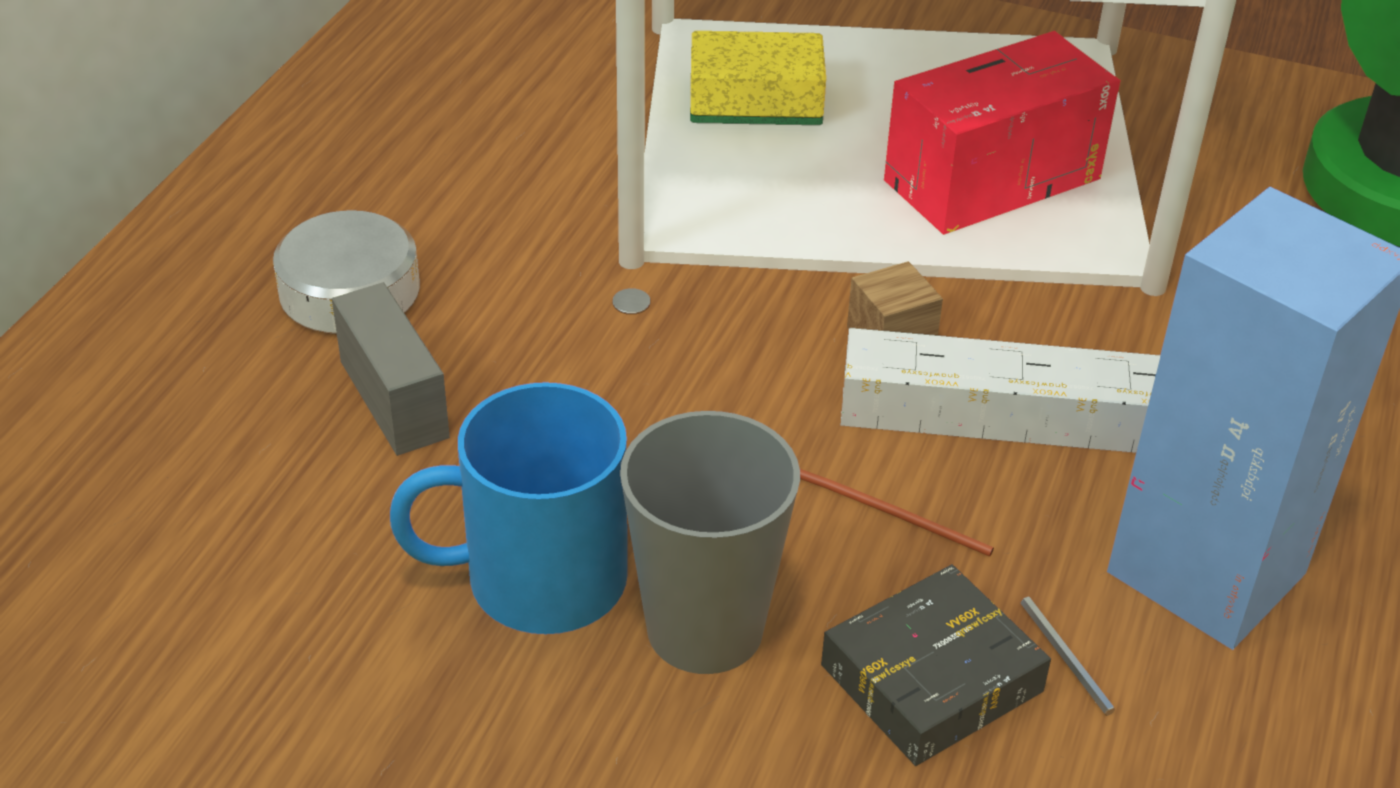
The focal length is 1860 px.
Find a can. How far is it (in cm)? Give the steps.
Pixel: (342, 264)
Endpoints: (278, 286), (416, 252)
Apparent size = sqrt((416 - 278)**2 + (286 - 252)**2) = 142 px
Physical size ~ 8.4 cm
Distance from the camera = focal length * physical size / apparent size = 1860 * 8.4 / 142 = 110.0 cm
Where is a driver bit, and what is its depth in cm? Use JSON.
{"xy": [1068, 656], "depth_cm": 93.4}
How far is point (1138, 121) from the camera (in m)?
1.30
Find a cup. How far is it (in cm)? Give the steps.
Pixel: (708, 571)
Endpoints: (699, 411), (741, 663)
Apparent size = sqrt((741 - 699)**2 + (663 - 411)**2) = 255 px
Physical size ~ 12.8 cm
Distance from the camera = focal length * physical size / apparent size = 1860 * 12.8 / 255 = 93.4 cm
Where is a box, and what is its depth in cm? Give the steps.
Pixel: (999, 130)
Endpoints: (885, 169), (1117, 91)
Apparent size = sqrt((1117 - 885)**2 + (169 - 91)**2) = 245 px
Physical size ~ 15.4 cm
Distance from the camera = focal length * physical size / apparent size = 1860 * 15.4 / 245 = 116.9 cm
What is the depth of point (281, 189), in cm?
122.1
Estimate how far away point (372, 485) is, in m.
1.02
